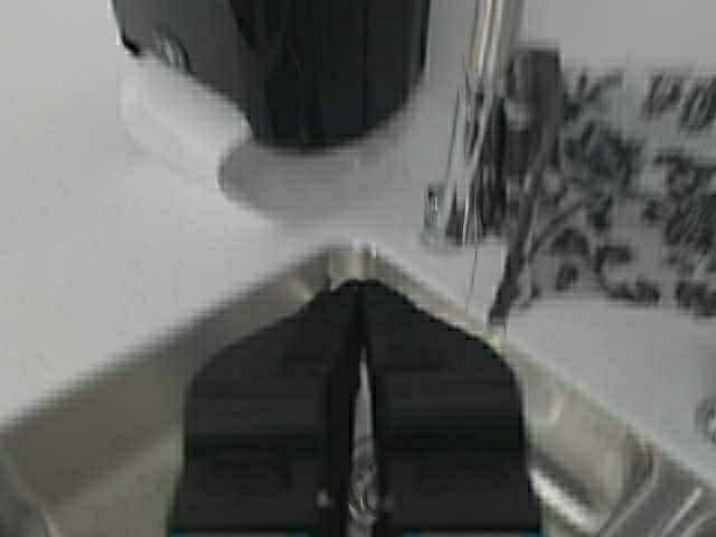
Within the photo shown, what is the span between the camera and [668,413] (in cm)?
49.9

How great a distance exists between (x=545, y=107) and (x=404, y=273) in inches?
11.87

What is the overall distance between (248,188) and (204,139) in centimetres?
8.0

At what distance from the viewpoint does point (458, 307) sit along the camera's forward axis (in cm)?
57.8

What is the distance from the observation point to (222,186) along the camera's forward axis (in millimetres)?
619

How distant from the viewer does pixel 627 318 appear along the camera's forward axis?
0.557m

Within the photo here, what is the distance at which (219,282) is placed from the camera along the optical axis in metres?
0.595

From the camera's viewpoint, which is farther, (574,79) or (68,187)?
(68,187)

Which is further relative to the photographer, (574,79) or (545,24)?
(545,24)

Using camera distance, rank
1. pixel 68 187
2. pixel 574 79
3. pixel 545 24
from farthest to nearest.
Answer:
pixel 68 187
pixel 545 24
pixel 574 79

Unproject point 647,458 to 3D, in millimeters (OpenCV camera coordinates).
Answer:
(175, 135, 477)

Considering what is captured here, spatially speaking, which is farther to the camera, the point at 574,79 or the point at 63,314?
the point at 63,314

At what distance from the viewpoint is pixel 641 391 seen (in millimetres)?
514

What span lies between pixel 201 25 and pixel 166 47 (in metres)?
0.092

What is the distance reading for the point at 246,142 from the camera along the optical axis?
60.7 cm

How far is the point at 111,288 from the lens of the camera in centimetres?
58.5

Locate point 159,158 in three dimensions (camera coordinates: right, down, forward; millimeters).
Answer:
(-204, -88, 657)

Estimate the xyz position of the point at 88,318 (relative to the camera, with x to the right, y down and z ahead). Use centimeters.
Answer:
(-22.9, 4.9, 56.0)

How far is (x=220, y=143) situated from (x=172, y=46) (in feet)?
0.317

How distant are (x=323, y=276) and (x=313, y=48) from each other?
0.682ft

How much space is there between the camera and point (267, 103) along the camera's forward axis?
0.524m

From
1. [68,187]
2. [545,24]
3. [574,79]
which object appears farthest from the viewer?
[68,187]

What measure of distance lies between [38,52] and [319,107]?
0.520 meters
